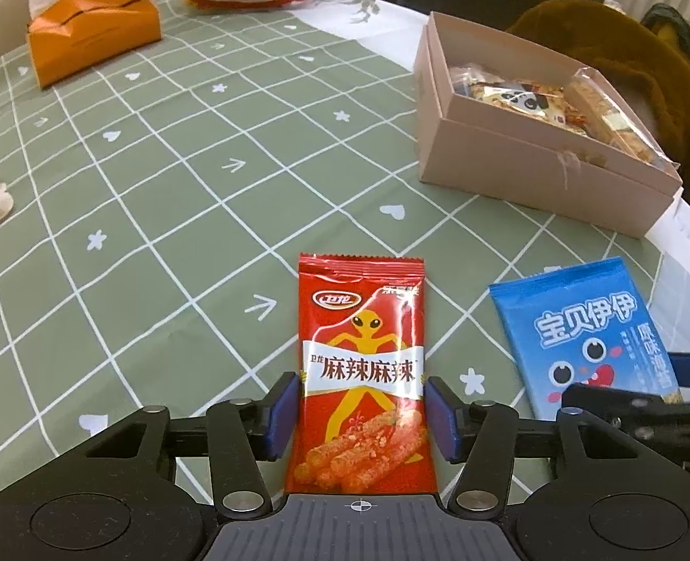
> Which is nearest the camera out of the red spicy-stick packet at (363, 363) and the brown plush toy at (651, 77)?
the red spicy-stick packet
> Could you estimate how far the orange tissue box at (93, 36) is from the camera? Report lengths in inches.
about 11.5 in
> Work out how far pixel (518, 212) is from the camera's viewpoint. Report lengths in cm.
about 24.7 cm
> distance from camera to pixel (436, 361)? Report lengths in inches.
about 7.1 in
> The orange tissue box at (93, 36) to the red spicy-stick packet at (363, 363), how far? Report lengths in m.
about 0.419 m
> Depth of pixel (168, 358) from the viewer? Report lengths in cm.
about 16.5 cm
